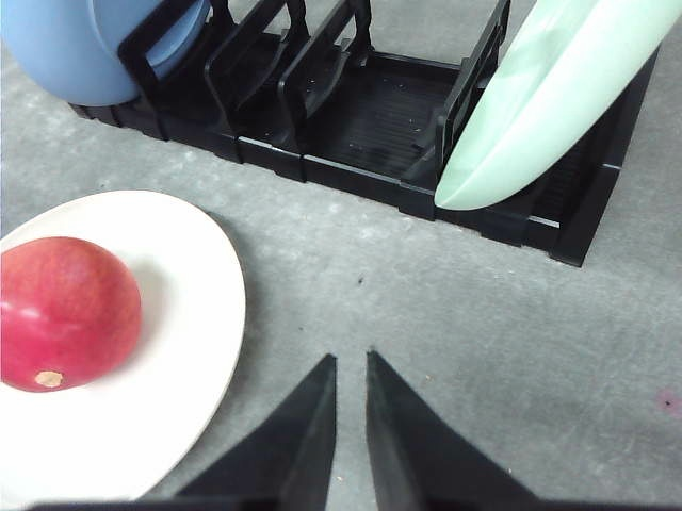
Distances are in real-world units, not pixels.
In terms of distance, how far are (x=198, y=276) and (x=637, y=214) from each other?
0.257 meters

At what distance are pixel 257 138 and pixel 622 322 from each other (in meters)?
0.239

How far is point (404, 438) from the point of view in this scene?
8.3cm

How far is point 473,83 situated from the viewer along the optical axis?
26.2 centimetres

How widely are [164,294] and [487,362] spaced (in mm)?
194

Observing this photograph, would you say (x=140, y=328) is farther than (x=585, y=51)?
Yes

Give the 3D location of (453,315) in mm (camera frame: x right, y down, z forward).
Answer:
(55, 33, 257)

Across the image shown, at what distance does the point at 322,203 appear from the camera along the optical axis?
12.25 inches

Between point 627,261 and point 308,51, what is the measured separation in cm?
20.6

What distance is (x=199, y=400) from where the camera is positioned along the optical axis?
0.245 meters

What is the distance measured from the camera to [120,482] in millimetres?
232

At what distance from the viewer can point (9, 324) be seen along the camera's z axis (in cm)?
20.6

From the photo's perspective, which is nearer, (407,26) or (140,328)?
(140,328)

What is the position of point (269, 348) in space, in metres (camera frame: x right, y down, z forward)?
(-0.045, 0.052, 0.267)

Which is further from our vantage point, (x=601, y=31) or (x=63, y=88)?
(x=63, y=88)

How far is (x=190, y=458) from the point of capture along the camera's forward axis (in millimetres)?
244

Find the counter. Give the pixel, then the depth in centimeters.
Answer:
(449, 320), 25.6 centimeters

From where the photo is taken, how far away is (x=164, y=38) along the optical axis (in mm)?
344
